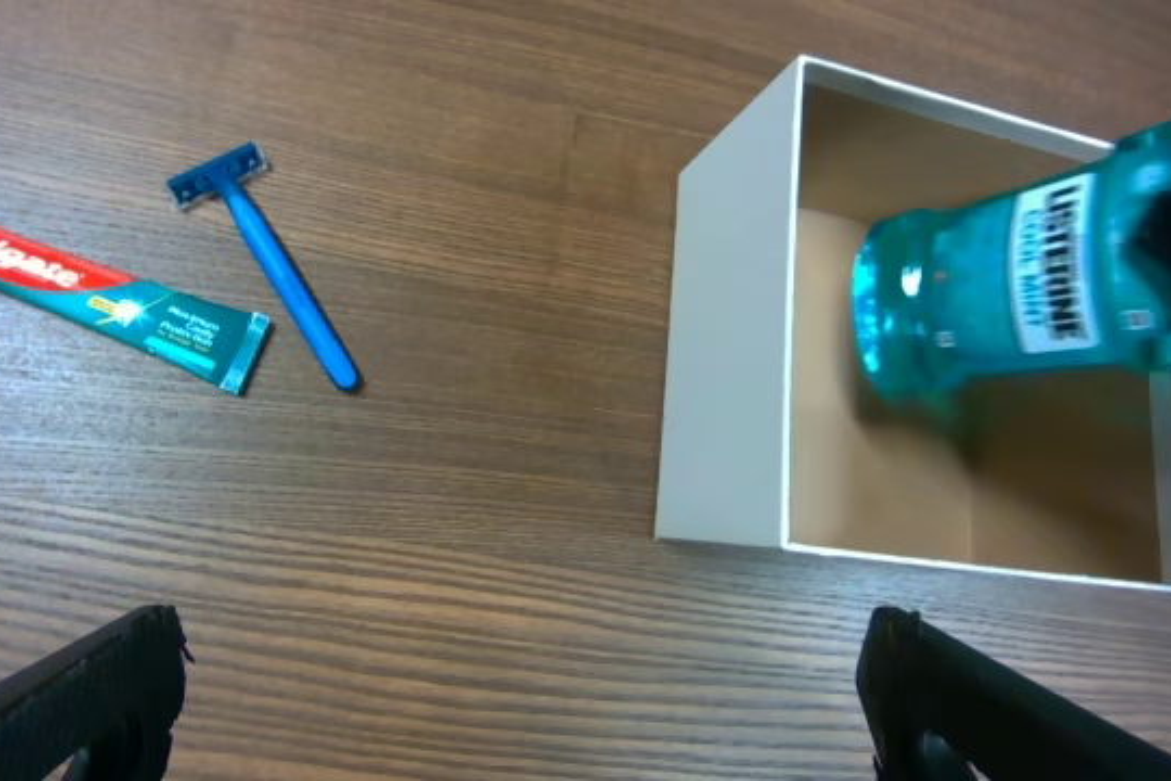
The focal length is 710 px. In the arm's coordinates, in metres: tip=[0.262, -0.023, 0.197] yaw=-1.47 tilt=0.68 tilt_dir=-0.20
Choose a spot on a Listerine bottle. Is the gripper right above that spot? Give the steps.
Listerine bottle: pixel (1052, 278)
Going straight down, the gripper lands at: (405, 561)
Gap right in the picture ≈ 0.194 m
Gap up in the picture ≈ 0.096 m
Picture right, in the arm's axes = (cos(yaw), sin(yaw)) = (cos(-1.47), sin(-1.47)) = (0.101, -0.995)
Picture up, in the arm's axes = (-sin(yaw), cos(yaw)) = (0.995, 0.101)
Move = gap right × picture right + gap up × picture up = 0.194 × (0.101, -0.995) + 0.096 × (0.995, 0.101) = (0.115, -0.183) m
Goal = tip + move = (0.262, -0.023) + (0.115, -0.183) = (0.377, -0.206) m
Distance to move = √(0.115² + (-0.183)²) = 0.216 m
Lined up (within 0.02 m)? 0.216 ≥ 0.02, so no
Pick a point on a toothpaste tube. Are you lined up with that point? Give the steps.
Toothpaste tube: pixel (194, 333)
Going straight down, the gripper lands at: (405, 561)
Gap right in the picture ≈ -0.088 m
Gap up in the picture ≈ 0.089 m
Picture right, in the arm's axes = (cos(yaw), sin(yaw)) = (cos(-1.47), sin(-1.47)) = (0.101, -0.995)
Picture up, in the arm's axes = (-sin(yaw), cos(yaw)) = (0.995, 0.101)
Move = gap right × picture right + gap up × picture up = -0.088 × (0.101, -0.995) + 0.089 × (0.995, 0.101) = (0.080, 0.097) m
Goal = tip + move = (0.262, -0.023) + (0.080, 0.097) = (0.342, 0.074) m
Distance to move = √(0.080² + 0.097²) = 0.126 m
Lined up (within 0.02 m)? 0.126 ≥ 0.02, so no
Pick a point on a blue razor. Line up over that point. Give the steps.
Blue razor: pixel (213, 181)
Going straight down, the gripper lands at: (405, 561)
Gap right in the picture ≈ -0.087 m
Gap up in the picture ≈ 0.156 m
Picture right, in the arm's axes = (cos(yaw), sin(yaw)) = (cos(-1.47), sin(-1.47)) = (0.101, -0.995)
Picture up, in the arm's axes = (-sin(yaw), cos(yaw)) = (0.995, 0.101)
Move = gap right × picture right + gap up × picture up = -0.087 × (0.101, -0.995) + 0.156 × (0.995, 0.101) = (0.146, 0.102) m
Goal = tip + move = (0.262, -0.023) + (0.146, 0.102) = (0.408, 0.079) m
Distance to move = √(0.146² + 0.102²) = 0.178 m
Lined up before moving (within 0.02 m)? 0.178 ≥ 0.02, so no
